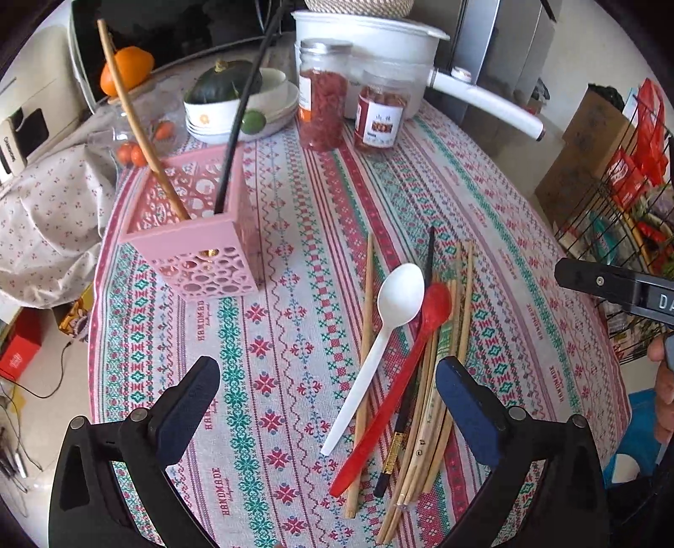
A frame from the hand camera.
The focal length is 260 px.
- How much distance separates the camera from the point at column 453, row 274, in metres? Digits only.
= 0.227
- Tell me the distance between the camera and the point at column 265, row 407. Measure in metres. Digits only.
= 0.168
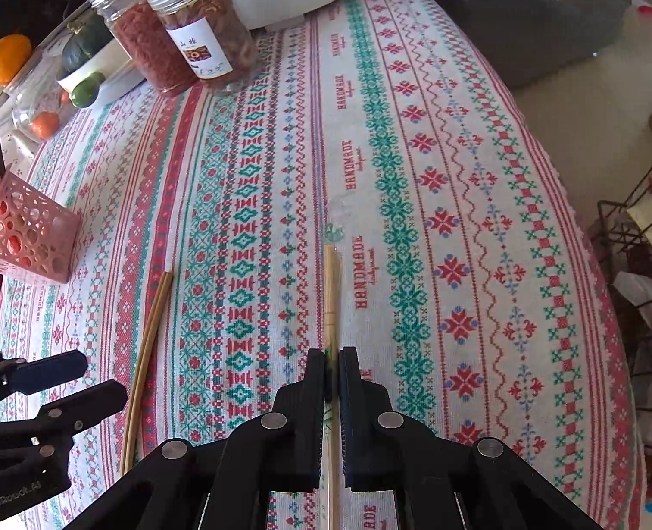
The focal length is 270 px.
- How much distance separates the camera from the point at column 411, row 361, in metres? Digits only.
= 0.148
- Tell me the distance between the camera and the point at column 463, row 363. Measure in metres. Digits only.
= 0.141
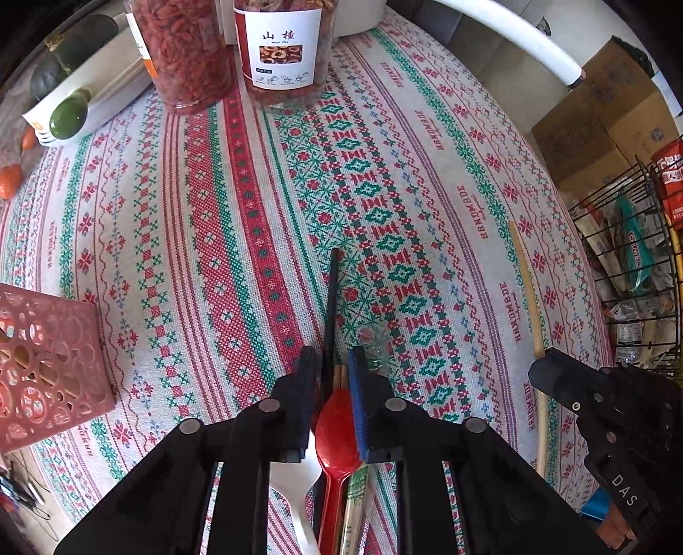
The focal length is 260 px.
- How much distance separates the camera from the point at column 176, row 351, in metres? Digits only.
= 0.119
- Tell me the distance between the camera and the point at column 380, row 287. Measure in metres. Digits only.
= 0.138
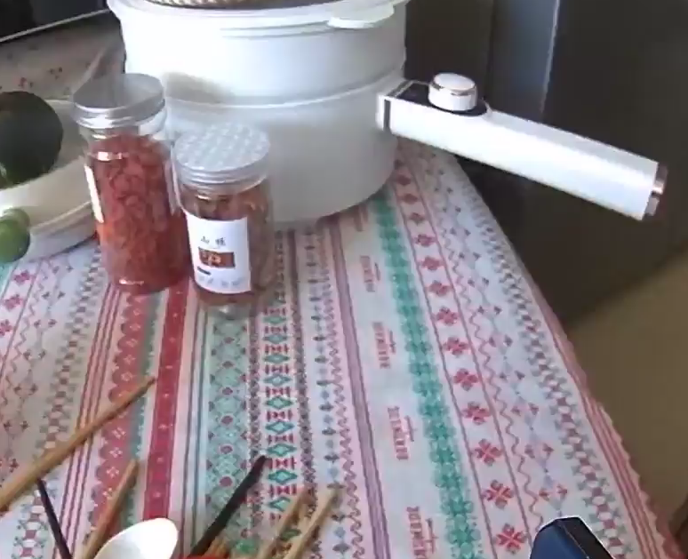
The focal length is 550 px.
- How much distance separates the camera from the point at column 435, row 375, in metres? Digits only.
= 0.412
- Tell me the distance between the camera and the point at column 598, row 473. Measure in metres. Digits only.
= 0.351
